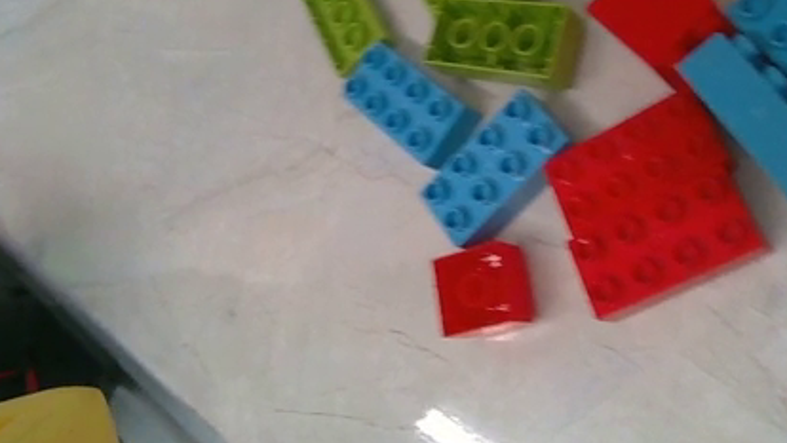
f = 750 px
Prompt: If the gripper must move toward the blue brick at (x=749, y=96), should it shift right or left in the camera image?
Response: right

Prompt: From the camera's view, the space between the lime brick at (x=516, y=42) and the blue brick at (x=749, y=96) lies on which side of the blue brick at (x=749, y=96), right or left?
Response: left

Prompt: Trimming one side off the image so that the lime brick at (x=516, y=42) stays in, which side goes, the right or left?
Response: left

